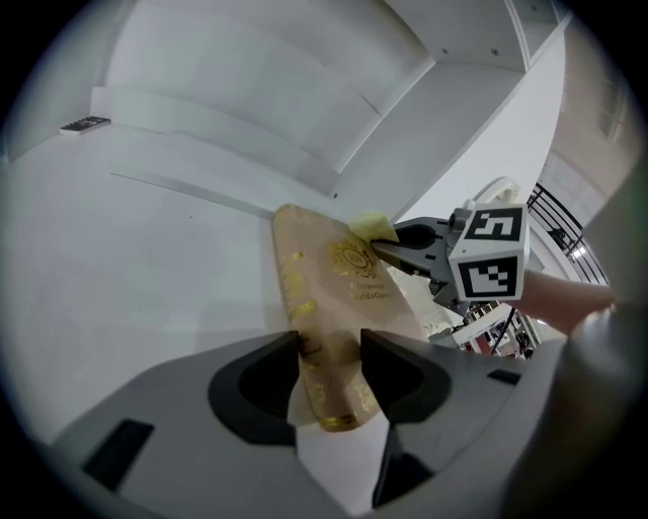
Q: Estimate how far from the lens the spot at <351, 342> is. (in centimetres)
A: 12.0
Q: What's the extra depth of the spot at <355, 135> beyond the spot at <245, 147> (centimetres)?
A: 7.0
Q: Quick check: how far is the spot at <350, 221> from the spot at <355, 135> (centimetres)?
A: 28.6
